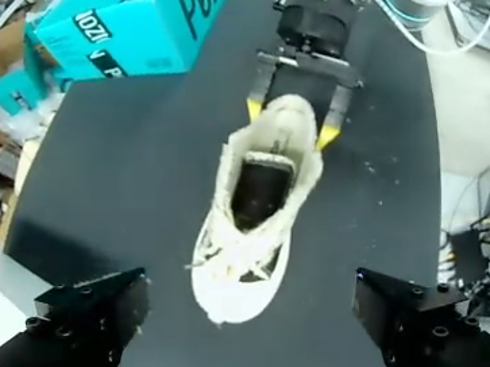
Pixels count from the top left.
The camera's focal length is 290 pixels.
Operator: For a two-finger grasp, how wide is the shoe?
Robot: 73 mm
Operator: Which is nearest the camera out of the shoe and the teal shoebox located at x=101, y=31?
Robot: That would be the shoe.
Operator: Measure how far the teal shoebox located at x=101, y=31 and the shoe located at x=270, y=167 are from each other.
Robot: Looks like 346 mm.
